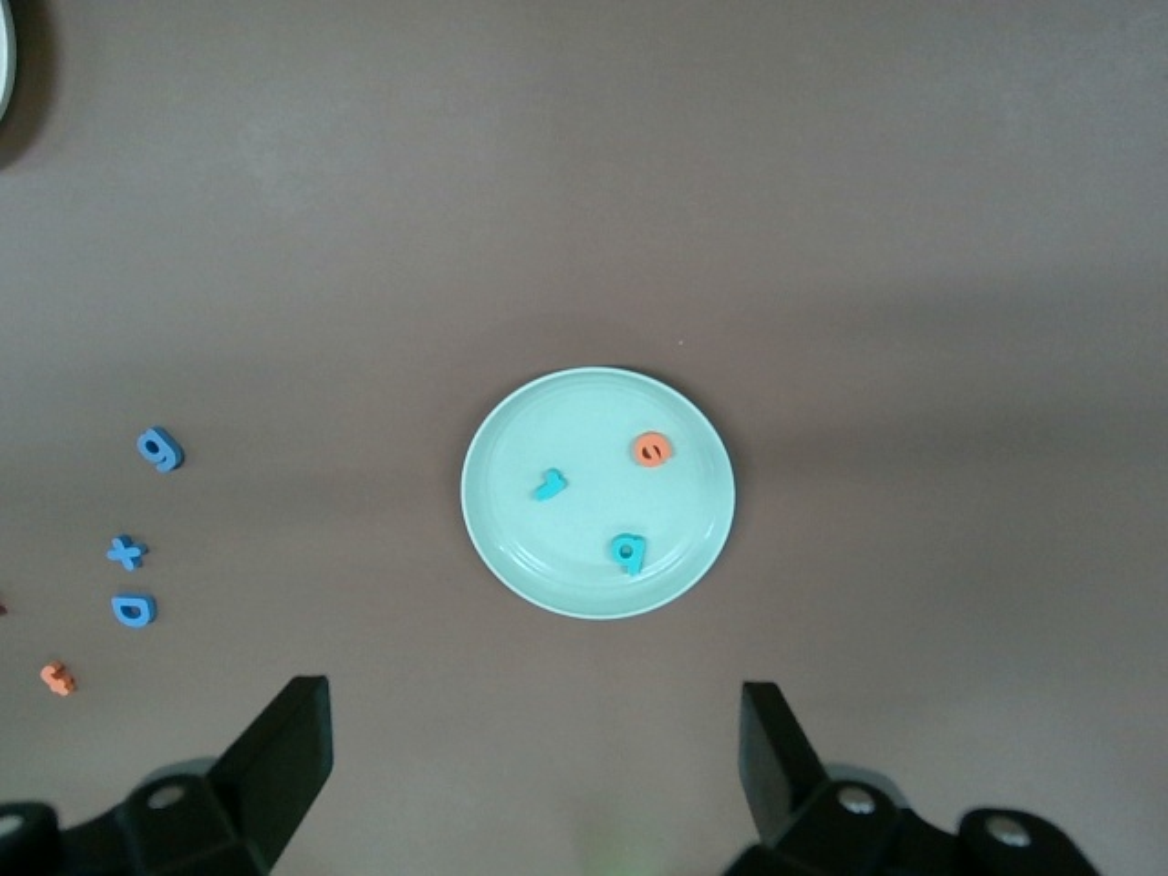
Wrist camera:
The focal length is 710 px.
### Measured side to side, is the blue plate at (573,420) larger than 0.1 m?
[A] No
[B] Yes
B

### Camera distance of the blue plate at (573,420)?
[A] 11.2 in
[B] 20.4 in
B

